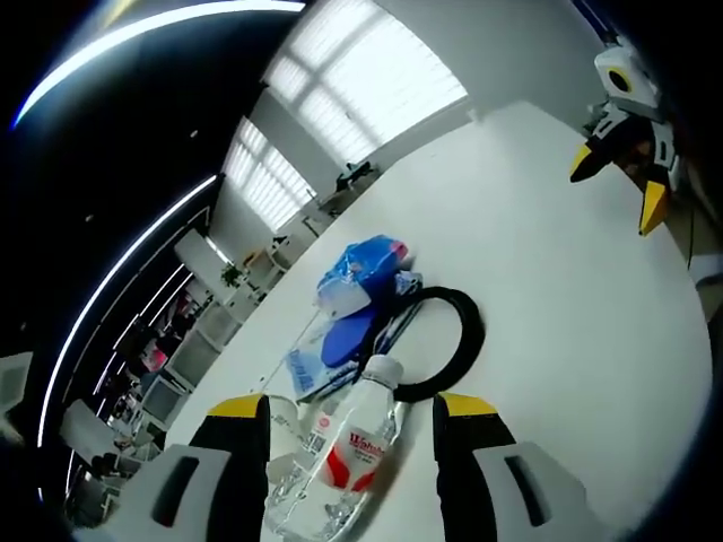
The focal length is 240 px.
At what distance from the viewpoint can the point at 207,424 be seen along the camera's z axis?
2.75 inches

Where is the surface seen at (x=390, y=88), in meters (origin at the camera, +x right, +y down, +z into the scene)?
(0.313, -1.833, 1.629)

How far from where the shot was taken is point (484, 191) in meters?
0.382

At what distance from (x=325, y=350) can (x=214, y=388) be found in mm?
544

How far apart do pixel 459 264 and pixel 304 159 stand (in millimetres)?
3159

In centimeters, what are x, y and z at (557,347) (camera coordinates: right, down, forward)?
(15.0, 4.5, 12.8)

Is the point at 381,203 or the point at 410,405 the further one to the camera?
the point at 381,203

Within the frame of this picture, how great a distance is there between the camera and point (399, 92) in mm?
1620

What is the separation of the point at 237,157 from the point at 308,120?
2027mm

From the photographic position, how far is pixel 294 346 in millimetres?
434

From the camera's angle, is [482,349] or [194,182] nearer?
[482,349]

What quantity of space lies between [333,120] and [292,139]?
0.787 m

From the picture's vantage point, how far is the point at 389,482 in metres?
0.139

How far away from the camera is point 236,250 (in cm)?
573.5

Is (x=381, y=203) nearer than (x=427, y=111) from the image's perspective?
Yes

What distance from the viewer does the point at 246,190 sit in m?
4.061

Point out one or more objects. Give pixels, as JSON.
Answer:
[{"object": "white table", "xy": [565, 294]}]

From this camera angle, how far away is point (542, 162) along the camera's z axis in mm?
302
